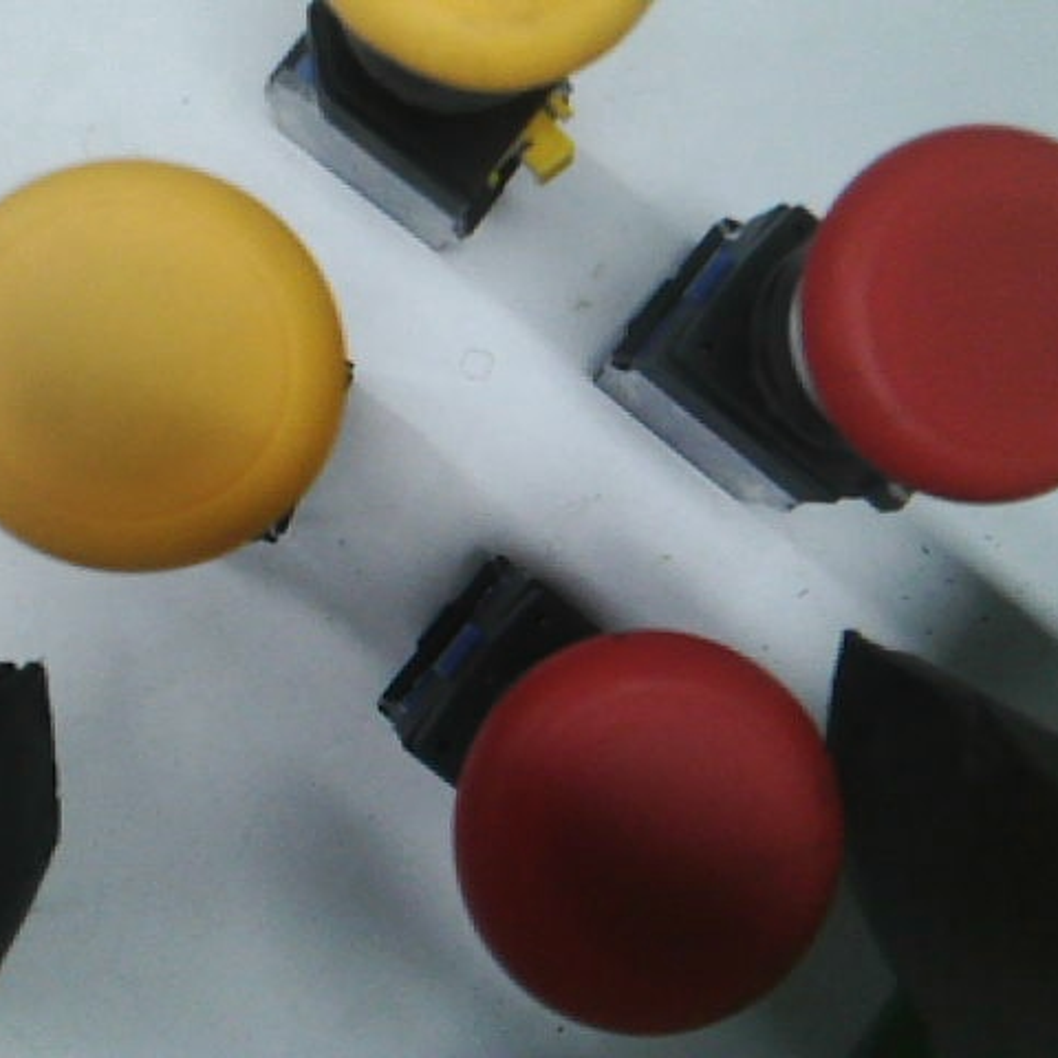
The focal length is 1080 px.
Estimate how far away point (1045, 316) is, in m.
0.11
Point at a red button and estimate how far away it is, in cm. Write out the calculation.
Position in the image: (975, 287)
Edges: (973, 126), (973, 499)
Apparent size = 499 - 126 = 373 px
True size ≈ 3.7 cm
Depth = focal length · true size / apparent size = 1080 · 3.7 / 373 = 10.7 cm
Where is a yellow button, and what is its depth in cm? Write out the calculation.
Position in the image: (133, 347)
Edges: (133, 162), (133, 567)
Apparent size = 567 - 162 = 405 px
True size ≈ 3.7 cm
Depth = focal length · true size / apparent size = 1080 · 3.7 / 405 = 9.9 cm
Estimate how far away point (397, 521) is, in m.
0.17
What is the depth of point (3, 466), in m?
0.10
